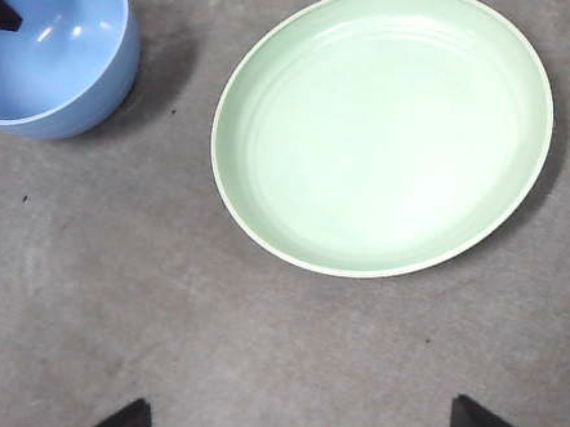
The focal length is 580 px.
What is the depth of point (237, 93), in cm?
38.0
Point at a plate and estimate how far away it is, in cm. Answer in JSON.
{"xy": [381, 124], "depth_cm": 36.9}
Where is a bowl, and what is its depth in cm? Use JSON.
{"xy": [45, 59], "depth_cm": 45.0}
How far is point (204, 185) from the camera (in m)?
0.386
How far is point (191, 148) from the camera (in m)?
0.399
